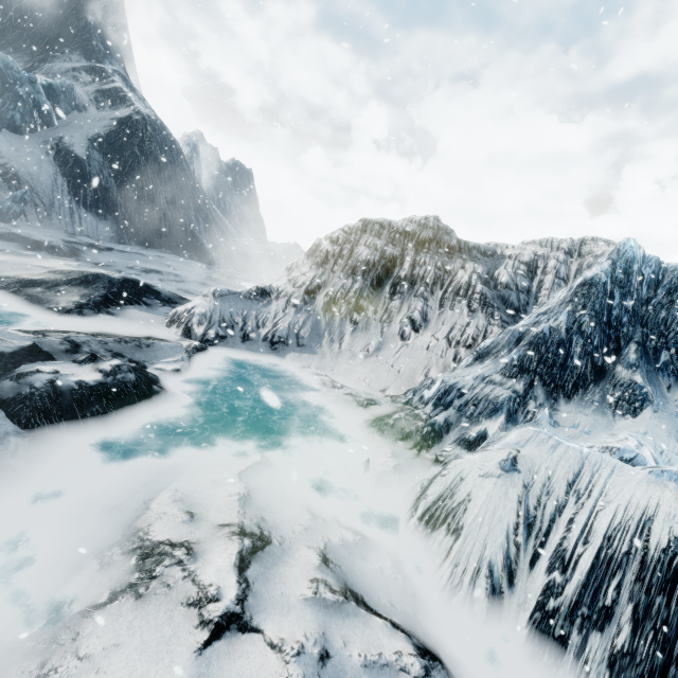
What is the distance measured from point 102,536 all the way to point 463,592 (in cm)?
343

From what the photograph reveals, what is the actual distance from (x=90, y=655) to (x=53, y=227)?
24.6 metres

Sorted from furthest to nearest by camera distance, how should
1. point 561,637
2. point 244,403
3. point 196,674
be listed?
point 244,403
point 561,637
point 196,674

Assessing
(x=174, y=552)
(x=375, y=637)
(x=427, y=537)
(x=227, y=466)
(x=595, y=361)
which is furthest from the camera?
(x=595, y=361)

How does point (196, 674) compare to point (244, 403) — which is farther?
point (244, 403)

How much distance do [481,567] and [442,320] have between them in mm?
7668

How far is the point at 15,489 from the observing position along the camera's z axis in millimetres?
3305

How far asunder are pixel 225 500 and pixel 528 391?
5819 mm

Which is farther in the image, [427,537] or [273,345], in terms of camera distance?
[273,345]

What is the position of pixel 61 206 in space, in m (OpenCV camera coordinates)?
(-17.03, -8.17, 20.84)

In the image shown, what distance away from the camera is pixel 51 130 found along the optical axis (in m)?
23.6

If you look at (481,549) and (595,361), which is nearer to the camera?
(481,549)

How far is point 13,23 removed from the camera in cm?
3141

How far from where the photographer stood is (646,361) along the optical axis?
7.03m

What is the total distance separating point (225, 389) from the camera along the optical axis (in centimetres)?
679

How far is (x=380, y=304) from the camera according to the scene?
10852 mm

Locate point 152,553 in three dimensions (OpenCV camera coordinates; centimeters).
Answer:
(-153, 176, 277)

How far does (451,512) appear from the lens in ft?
12.9

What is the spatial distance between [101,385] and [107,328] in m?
3.85

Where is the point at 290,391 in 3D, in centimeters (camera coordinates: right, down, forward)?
(-106, 115, 743)

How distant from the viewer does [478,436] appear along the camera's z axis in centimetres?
583

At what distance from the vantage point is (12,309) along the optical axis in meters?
7.72

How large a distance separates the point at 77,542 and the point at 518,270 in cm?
1291
